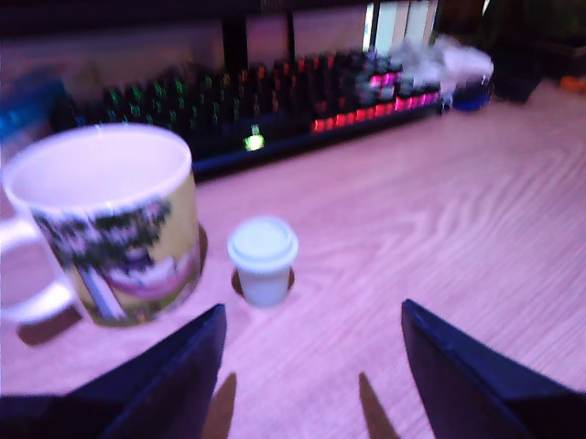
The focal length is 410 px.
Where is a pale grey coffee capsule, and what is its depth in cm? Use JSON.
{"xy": [262, 260], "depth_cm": 20.4}
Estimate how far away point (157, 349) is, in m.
0.10
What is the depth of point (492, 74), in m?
0.46
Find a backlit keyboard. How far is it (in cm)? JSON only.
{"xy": [302, 104], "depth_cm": 36.9}
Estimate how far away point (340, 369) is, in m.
0.20
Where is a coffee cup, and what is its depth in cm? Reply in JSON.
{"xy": [110, 229], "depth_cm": 17.4}
